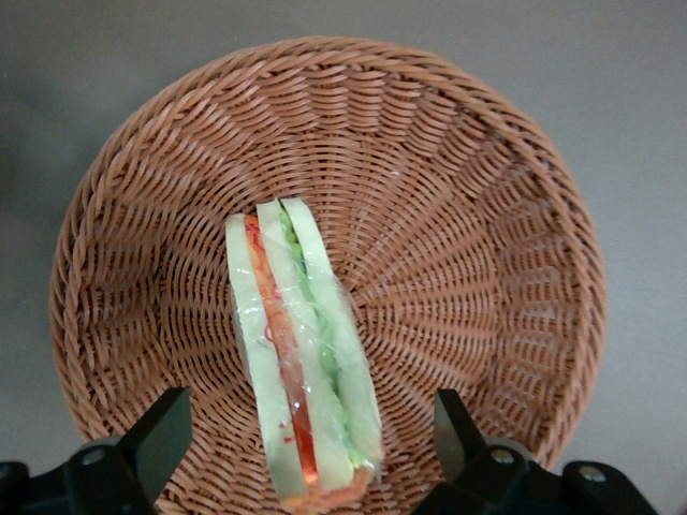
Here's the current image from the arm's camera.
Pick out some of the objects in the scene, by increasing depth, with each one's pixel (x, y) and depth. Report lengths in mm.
wrapped sandwich: [306, 365]; 178 mm
brown wicker basket: [463, 244]; 255 mm

